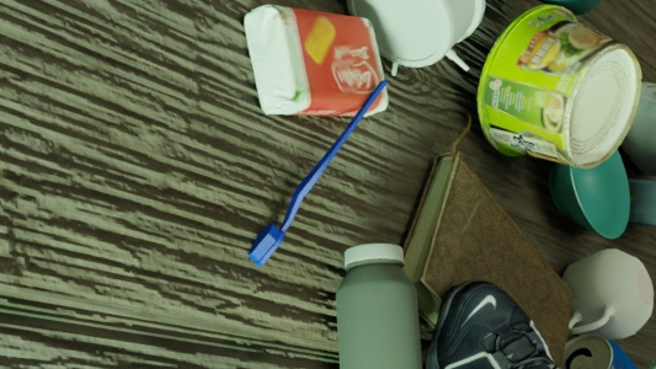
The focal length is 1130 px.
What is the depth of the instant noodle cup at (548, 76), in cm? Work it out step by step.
Endpoints: (477, 86), (642, 86)
Actual span ≈ 15.2 cm
Apparent span = 642 − 477 = 165 px
Depth = focal length × actual span / apparent span = 1130 × 15.2 / 165 = 104.1 cm
